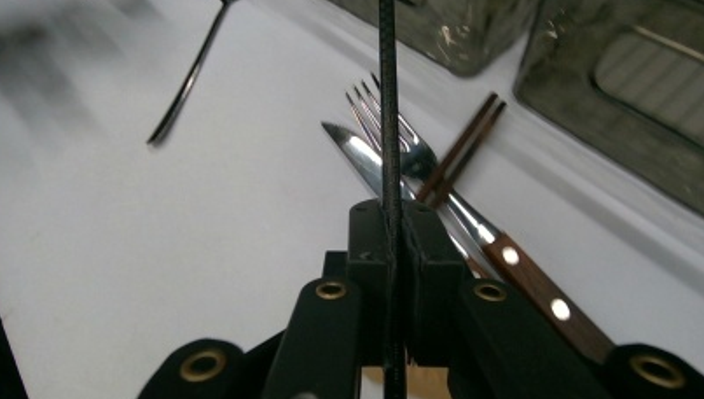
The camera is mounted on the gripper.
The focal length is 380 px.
Query: Tell me how far into the scene the surface at (348, 163) sits, measured from the camera. (Unit: centimetres)
Result: ~20.0cm.
Query: How far away from the viewer does the fork at pixel (409, 144) sit? (Unit: centimetres)
Result: ~19.8cm.
Query: Is the stick at pixel (386, 97) in excess of 20cm from the lens?
Result: Nope.
Query: How far do you reckon the knife at pixel (357, 153) is from the surface at (348, 163)? (Unit: centimetres)
Result: ~0.7cm.
Query: Work out how far the knife at pixel (357, 153) is from the camera's viewpoint. (Unit: centimetres)
Result: ~20.2cm.
Query: Is it the surface at (149, 88) or the surface at (559, 23) that's farther from the camera?
Result: The surface at (149, 88).
Query: Let me know the depth of the surface at (542, 181). (Unit: centimetres)
Result: ~18.0cm.
